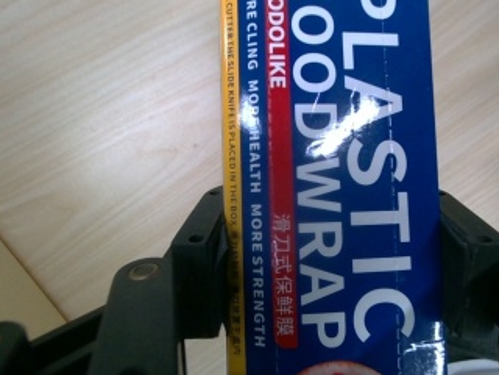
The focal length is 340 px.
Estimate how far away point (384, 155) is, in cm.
8.4
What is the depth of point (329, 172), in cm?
8.3
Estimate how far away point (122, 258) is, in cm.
24.1
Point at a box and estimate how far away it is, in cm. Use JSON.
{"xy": [332, 194], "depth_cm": 8.3}
